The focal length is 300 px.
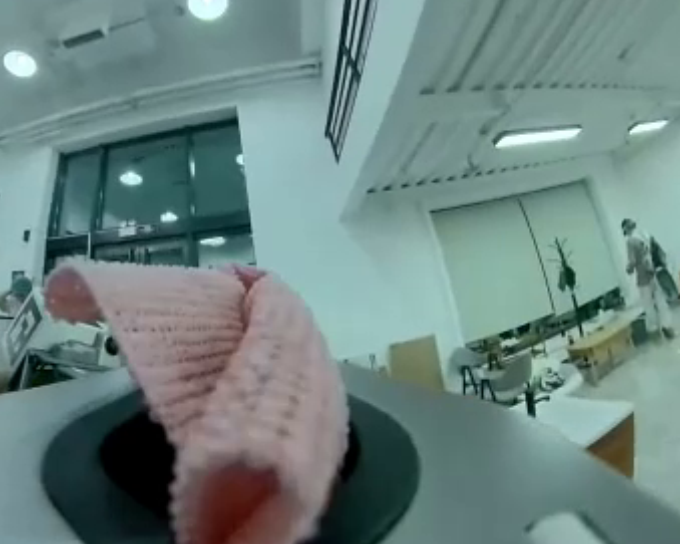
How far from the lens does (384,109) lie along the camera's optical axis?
1.994 metres

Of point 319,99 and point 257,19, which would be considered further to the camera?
point 319,99

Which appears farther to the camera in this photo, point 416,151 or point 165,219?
point 165,219

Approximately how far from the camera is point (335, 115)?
3552mm

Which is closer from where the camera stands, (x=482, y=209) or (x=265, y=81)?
(x=265, y=81)

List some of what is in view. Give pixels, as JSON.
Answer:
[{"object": "cloth", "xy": [231, 416]}]

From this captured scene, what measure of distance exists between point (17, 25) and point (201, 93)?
292.6 centimetres

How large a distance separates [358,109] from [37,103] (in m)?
5.169

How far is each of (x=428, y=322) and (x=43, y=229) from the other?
18.782ft

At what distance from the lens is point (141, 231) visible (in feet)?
12.016

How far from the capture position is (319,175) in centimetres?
401.6

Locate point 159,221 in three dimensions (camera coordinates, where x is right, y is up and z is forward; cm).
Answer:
(-253.6, 63.5, 375.2)

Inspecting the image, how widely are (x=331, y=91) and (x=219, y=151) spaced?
1968mm

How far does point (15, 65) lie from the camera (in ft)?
6.248

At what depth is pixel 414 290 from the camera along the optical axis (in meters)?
4.053

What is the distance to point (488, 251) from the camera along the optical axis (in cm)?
446.0

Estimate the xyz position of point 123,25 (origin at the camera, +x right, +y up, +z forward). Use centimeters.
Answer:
(-263.7, 315.2, 235.7)

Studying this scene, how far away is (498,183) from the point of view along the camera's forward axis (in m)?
4.604
